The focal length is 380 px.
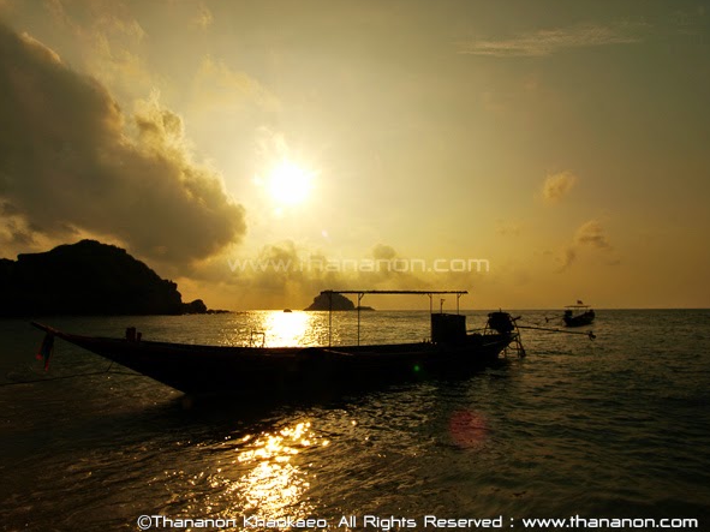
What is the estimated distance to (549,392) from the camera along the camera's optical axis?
1970cm

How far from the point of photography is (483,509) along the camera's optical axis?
24.4 ft

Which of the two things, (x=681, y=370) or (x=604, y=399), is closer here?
(x=604, y=399)

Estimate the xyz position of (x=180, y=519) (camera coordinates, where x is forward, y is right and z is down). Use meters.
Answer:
(6.98, -3.19, 4.65)

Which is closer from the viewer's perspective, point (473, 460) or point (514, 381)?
point (473, 460)

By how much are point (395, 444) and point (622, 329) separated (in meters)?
84.4

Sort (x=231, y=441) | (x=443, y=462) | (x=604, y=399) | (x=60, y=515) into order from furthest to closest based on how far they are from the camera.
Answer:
1. (x=604, y=399)
2. (x=231, y=441)
3. (x=443, y=462)
4. (x=60, y=515)

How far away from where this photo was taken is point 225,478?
8.74 metres

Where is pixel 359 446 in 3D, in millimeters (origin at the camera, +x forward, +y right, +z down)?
(11165, 142, 5291)

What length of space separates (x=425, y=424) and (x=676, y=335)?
221 ft

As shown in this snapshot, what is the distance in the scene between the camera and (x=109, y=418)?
14.4m

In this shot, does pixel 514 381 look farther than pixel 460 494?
Yes

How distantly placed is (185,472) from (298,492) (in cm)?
308

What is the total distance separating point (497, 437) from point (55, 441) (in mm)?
13553

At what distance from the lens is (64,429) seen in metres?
12.9

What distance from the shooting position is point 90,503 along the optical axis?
24.8ft

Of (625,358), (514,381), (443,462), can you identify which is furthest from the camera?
(625,358)

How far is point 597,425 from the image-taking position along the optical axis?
13.4m

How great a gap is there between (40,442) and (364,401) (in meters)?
11.5

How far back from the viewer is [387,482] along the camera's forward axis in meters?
8.62

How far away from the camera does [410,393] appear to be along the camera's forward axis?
19227 mm

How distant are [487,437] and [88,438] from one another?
1245 centimetres

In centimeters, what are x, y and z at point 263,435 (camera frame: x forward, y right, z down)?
(1217, -291, 542)
